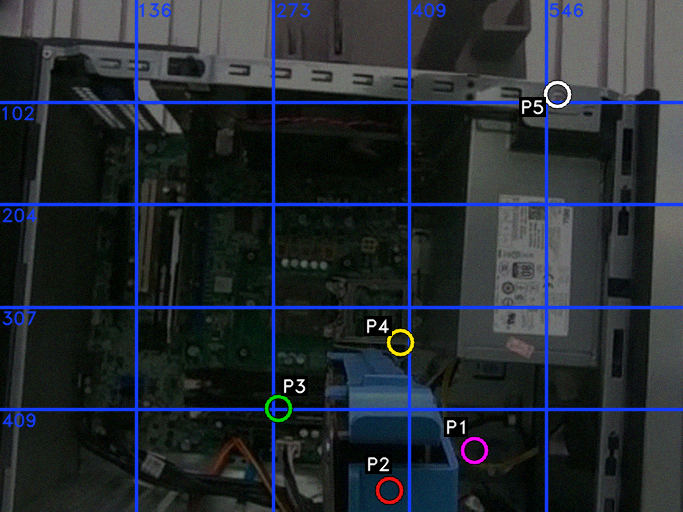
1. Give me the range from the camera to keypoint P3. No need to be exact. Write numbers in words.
Forty-six centimetres
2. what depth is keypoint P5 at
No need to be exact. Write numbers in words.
Thirty-five centimetres
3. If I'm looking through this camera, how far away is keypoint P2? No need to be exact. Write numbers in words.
Eleven centimetres
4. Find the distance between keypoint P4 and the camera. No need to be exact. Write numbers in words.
Forty-seven centimetres
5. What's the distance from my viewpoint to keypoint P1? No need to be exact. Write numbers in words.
Forty-eight centimetres
